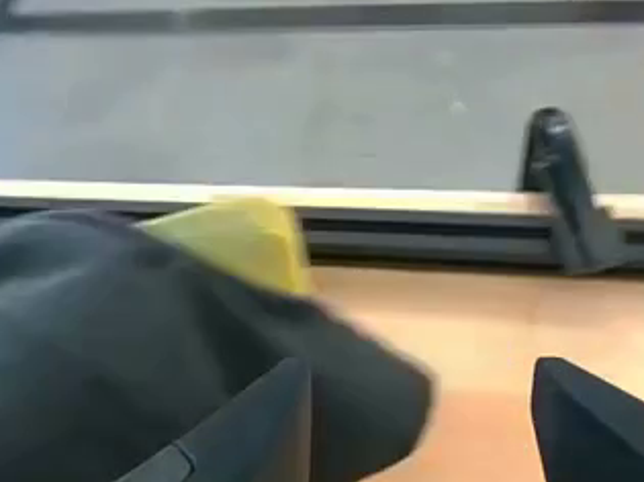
[request] the point at <3, 58> further from lens than the point at <630, 303>
Write 1 for yes and 0 for no.
[reply] 1
[request] Measure the straight-line distance from the point at <489, 338> to the point at <565, 74>. Use millimeters. Roughly is fine.
[reply] 1120 millimeters
[request] Range to the point at <489, 338> in millimeters? Roughly is fine.
[reply] 272 millimeters
[request] Okay, the point at <565, 74> versus the point at <571, 297>: which one's closer to the camera?
[reply] The point at <571, 297>
[request] what is distance of the point at <622, 327> to the camera
Use millimeters. Roughly is fine.
[reply] 262 millimeters
[request] What distance separates the point at <602, 288> from the camera in millimeters? Roughly is fine.
[reply] 273 millimeters
